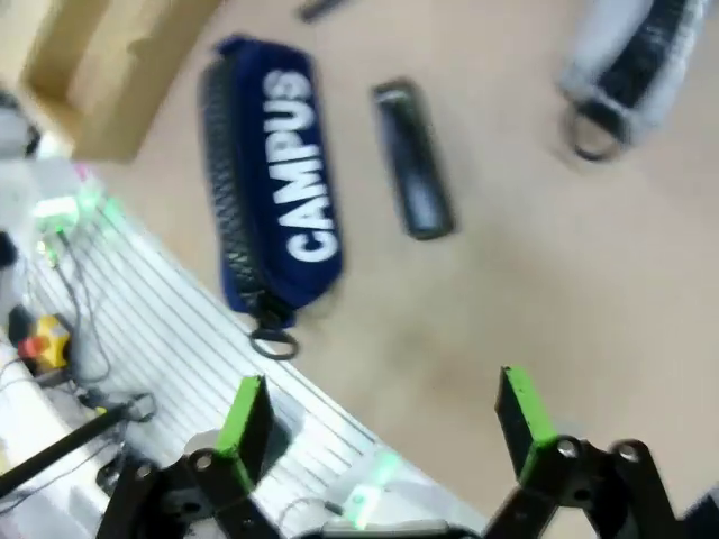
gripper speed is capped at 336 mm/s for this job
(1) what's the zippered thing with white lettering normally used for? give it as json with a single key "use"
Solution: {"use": "holding pens, pencils and other small items"}
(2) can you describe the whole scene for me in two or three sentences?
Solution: a gripper with green-tipped fingers is held over a tan surface with a navy zip pouch, a shiny black oblong object and a grey and black pouch on it. there's part of a brown box in the top left corner. along the left and bottom there's a ribbed metal area with cables, green lights and a red and yellow button.
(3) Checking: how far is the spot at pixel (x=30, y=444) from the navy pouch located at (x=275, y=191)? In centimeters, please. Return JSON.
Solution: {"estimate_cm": 88.8}
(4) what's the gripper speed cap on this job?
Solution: 336 mm/s
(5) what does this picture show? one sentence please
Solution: a blurry view past a gripper's fingers of a couple of zip pouches and a dark oblong object on a tan tabletop.
